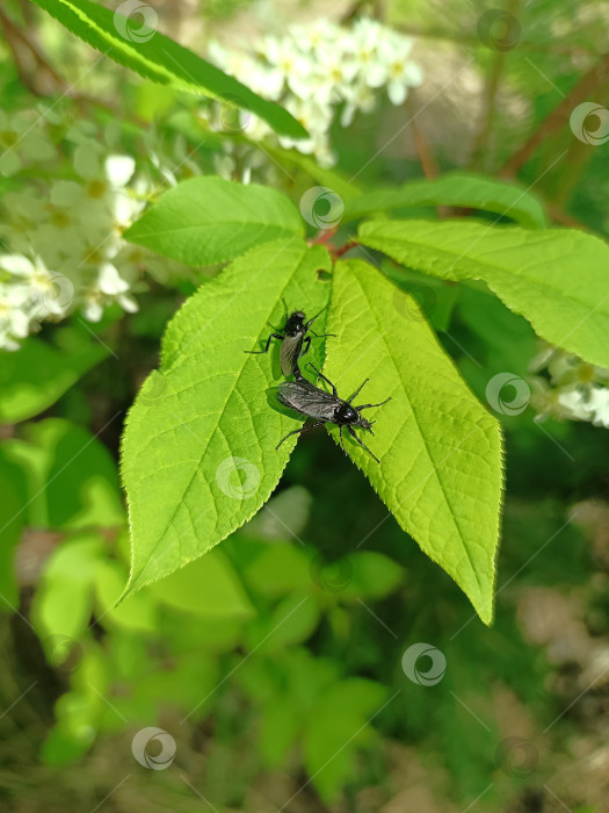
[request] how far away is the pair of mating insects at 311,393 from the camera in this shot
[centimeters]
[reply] The camera sees the pair of mating insects at 311,393 at a depth of 11.6 cm.
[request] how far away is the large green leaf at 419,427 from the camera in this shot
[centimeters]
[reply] The camera sees the large green leaf at 419,427 at a depth of 10.8 cm.
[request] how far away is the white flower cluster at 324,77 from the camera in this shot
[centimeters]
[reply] The camera sees the white flower cluster at 324,77 at a depth of 18.8 cm.
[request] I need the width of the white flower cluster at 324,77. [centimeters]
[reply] Side to side, the width of the white flower cluster at 324,77 is about 4.0 cm.
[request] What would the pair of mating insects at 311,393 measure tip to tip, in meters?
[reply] The longest measurement of the pair of mating insects at 311,393 is around 0.022 m.
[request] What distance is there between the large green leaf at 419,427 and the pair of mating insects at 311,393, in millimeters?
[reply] The estimated distance from the pair of mating insects at 311,393 to the large green leaf at 419,427 is 16 mm.
